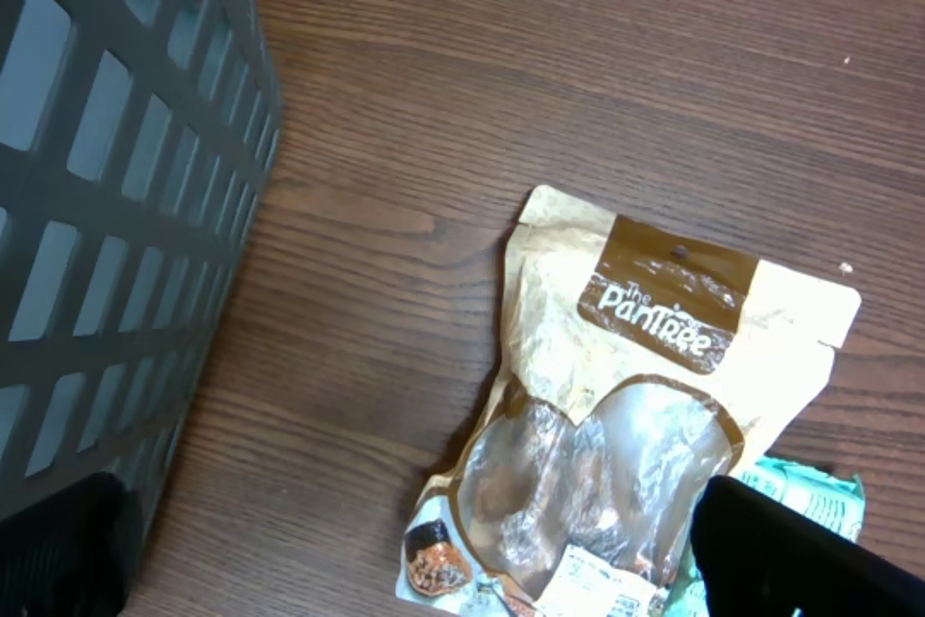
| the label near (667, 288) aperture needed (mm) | 69 |
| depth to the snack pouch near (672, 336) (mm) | 259 |
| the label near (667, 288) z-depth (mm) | 262 |
